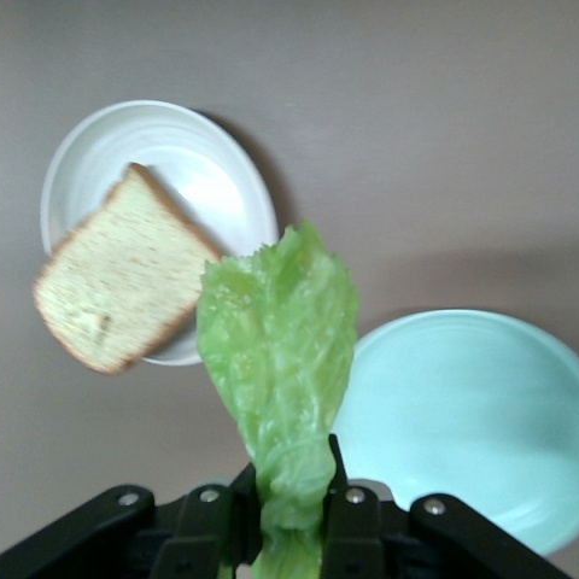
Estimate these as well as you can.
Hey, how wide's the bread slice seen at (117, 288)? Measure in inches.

5.6

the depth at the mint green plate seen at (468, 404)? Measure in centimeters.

33.9

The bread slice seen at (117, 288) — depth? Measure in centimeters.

35.4

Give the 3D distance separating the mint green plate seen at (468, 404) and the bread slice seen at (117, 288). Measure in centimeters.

27.7

